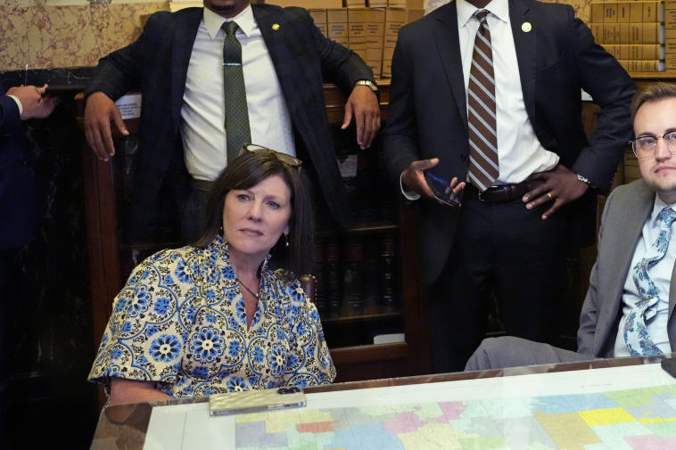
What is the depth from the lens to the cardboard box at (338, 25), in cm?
382.4
